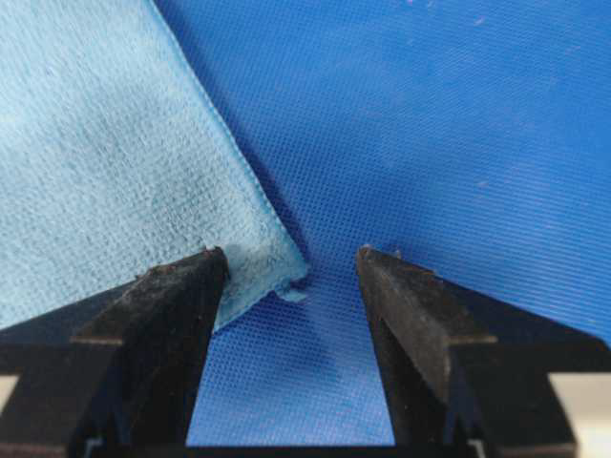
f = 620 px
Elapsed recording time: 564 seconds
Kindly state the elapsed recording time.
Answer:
564 seconds
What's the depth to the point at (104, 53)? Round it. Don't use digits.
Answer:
Eighteen centimetres.
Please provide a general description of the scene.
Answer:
A pale blue cloth lies on a deep blue surface, with one of its corners pointing towards the centre of the view. Two black gripper fingers extend from the lower edge of the photograph, and the left one is beside the corner of the cloth.
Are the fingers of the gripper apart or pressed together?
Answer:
The fingers of the gripper are apart.
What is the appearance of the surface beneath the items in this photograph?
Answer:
The surface is a deep blue and resembles fabric.
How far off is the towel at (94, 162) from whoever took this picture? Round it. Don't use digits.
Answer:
Eighteen centimetres.
